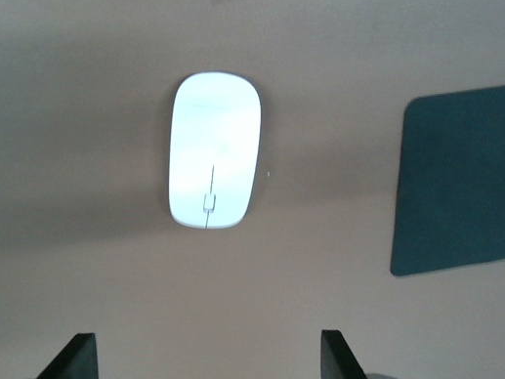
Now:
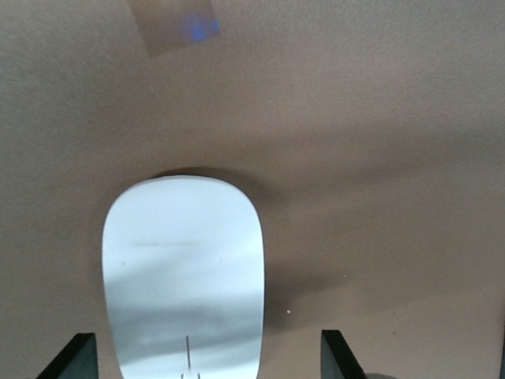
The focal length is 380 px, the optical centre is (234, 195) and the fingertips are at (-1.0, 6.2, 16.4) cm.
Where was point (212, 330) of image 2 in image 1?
[228, 162]
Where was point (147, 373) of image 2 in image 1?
[184, 193]
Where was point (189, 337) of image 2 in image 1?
[214, 166]
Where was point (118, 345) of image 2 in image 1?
[173, 168]
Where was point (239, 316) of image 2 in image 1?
[244, 156]
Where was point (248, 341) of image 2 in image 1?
[246, 177]
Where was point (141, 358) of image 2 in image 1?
[185, 179]
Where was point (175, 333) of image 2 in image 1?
[206, 162]
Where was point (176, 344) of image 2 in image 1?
[205, 171]
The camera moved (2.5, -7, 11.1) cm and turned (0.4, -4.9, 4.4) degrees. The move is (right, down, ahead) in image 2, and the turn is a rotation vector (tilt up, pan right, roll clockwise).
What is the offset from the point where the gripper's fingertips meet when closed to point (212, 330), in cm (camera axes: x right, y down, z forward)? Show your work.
Same point in image 1: (228, 162)
Lens distortion: small
Without the rotation = (228, 162) rotated by (-0.4, 4.9, -4.4) degrees = (258, 164)
Shift in y = 164 − 330 = -166 px
Pixels from centre = 164 − 195 = -31 px
Depth = (focal length × move down − pixels from centre × move ahead) ÷ shift = (380 × (-7) − (-31) × 11.1) ÷ (-166) = (-2660 − (-344.1)) ÷ (-166) = -2315.9 ÷ (-166) = 14.0 cm
Right of the camera = (x − centre x) × depth ÷ focal length = (212 − 234) × 14.0 ÷ 380 = -0.8 cm
Down from the camera = (y − centre y) × depth ÷ focal length = (330 − 195) × 14.0 ÷ 380 = 5.0 cm
From the fingertips = (right, down, depth) − fingertips = (-0.8, 5.0, 14.0) − (-1.0, 6.2, 16.4) = (0.2, -1.2, -2.4) cm
If I closed now, would that point be between the fingertips? maybe
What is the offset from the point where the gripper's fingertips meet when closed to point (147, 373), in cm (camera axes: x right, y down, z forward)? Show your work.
Same point in image 1: (184, 193)
Lens distortion: small
Without the rotation = (184, 193) rotated by (-0.4, 4.9, -4.4) degrees = (217, 198)
Shift in y = 198 − 373 = -175 px
Pixels from centre = 198 − 195 = 3 px
Depth = (focal length × move down − pixels from centre × move ahead) ÷ shift = (380 × (-7) − 3 × 11.1) ÷ (-175) = (-2660 − 33.3) ÷ (-175) = -2693.3 ÷ (-175) = 15.4 cm
Right of the camera = (x − centre x) × depth ÷ focal length = (147 − 234) × 15.4 ÷ 380 = -3.5 cm
Down from the camera = (y − centre y) × depth ÷ focal length = (373 − 195) × 15.4 ÷ 380 = 7.2 cm
From the fingertips = (right, down, depth) − fingertips = (-3.5, 7.2, 15.4) − (-1.0, 6.2, 16.4) = (-2.5, 1.0, -1.0) cm
If I closed now, would that point be between the fingertips? maybe
